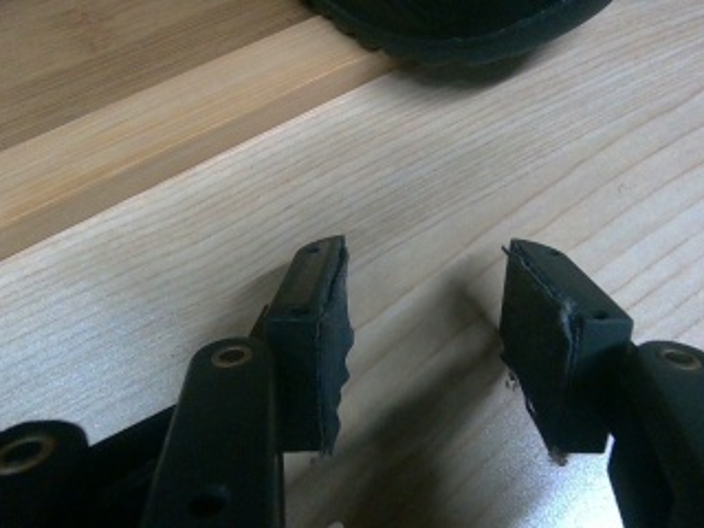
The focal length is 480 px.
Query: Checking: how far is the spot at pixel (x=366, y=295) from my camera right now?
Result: 11.3 centimetres
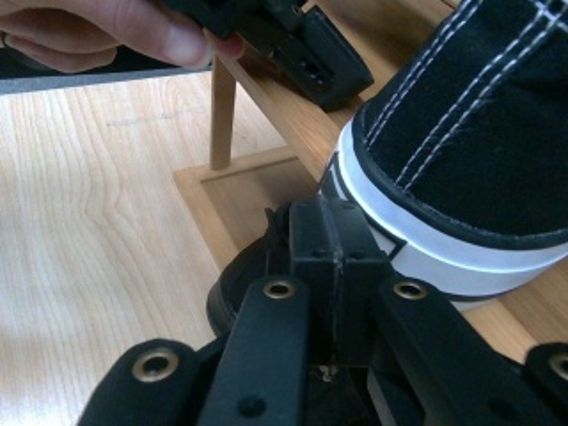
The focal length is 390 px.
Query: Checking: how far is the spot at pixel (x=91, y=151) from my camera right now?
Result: 38.8 centimetres
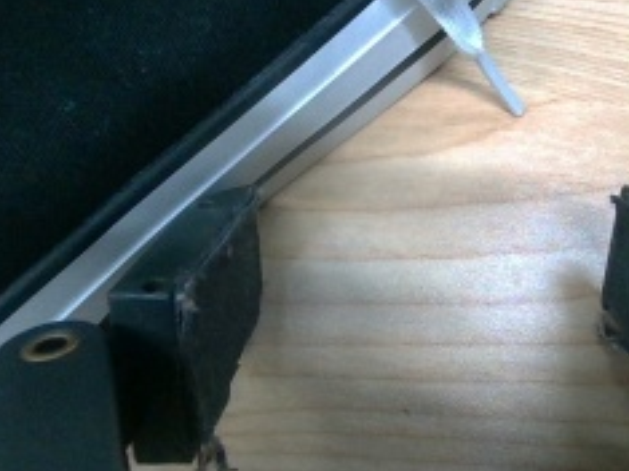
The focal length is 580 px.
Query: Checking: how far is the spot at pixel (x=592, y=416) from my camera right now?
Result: 9.5 centimetres
